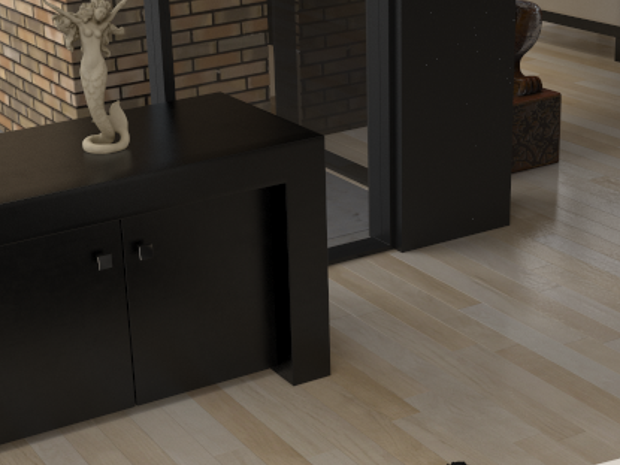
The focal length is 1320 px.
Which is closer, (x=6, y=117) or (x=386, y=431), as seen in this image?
(x=386, y=431)

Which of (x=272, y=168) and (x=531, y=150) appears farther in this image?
(x=531, y=150)

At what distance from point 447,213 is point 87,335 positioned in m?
1.77

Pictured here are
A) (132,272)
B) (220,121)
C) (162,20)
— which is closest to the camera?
(132,272)

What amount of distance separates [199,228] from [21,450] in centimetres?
78

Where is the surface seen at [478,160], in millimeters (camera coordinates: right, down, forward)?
(608, -260, 4897)

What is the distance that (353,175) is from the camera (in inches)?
187

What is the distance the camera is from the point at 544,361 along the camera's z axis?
13.1ft

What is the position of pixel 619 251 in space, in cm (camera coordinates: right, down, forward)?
(108, 7, 479)

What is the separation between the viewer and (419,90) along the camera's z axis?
4662mm

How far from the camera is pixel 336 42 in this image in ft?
14.9

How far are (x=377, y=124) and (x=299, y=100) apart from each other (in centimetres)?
35

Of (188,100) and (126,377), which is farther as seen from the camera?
(188,100)

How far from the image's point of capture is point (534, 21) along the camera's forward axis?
5.52 metres

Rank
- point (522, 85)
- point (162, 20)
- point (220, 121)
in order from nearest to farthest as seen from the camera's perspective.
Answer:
point (220, 121), point (162, 20), point (522, 85)

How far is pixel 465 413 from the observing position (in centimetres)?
370

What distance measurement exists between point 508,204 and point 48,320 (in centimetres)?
214

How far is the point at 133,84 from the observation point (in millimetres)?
4190

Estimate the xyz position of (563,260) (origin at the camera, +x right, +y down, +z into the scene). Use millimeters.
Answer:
(879, 100, 4723)

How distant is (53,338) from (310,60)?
1501 mm

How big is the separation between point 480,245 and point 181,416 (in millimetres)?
1592

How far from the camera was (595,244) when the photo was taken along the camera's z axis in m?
4.86

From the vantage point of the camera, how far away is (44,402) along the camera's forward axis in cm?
354
